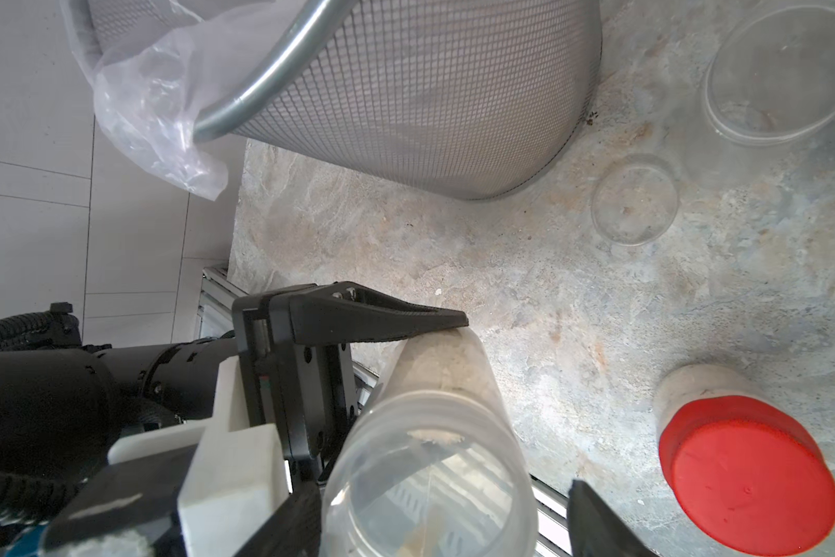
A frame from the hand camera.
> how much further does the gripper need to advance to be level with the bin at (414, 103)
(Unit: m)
0.130 m
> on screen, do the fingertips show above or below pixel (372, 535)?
above
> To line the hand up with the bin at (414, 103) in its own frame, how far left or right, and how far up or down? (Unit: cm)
1.3 cm to the left, 9.1 cm up
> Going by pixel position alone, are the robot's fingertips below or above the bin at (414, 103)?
below
